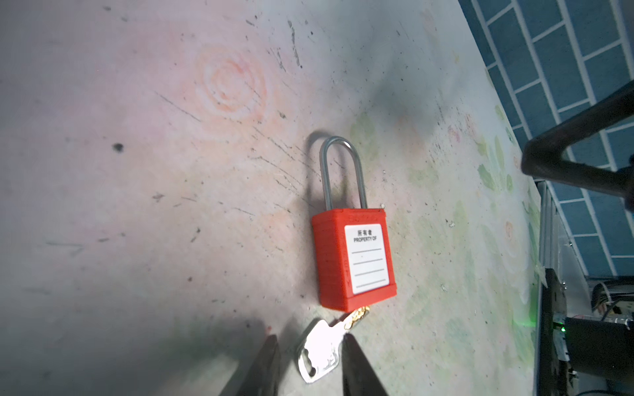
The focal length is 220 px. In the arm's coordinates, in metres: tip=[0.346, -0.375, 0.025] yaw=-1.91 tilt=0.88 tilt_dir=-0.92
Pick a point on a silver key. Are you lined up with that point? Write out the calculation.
Silver key: pixel (323, 353)
Where the gripper would land if lowered vertically: (291, 338)
Offset right in the image: about 0.018 m
Offset up in the image: about -0.009 m
Image right, in the arm's axes = (cos(yaw), sin(yaw)) = (cos(-1.91), sin(-1.91)) = (-0.333, -0.943)
Image up, in the arm's axes = (-sin(yaw), cos(yaw)) = (0.943, -0.333)
Move = offset right * image right + offset up * image up = 0.018 * (-0.333, -0.943) + (-0.009) * (0.943, -0.333) = (-0.014, -0.014) m
Target = tip + move = (0.346, -0.375) + (-0.014, -0.014) = (0.332, -0.389) m
Length of the move = sqrt((-0.014)^2 + (-0.014)^2) = 0.01980 m
Lined up (within 0.02 m)? 0.01980 < 0.02, so yes
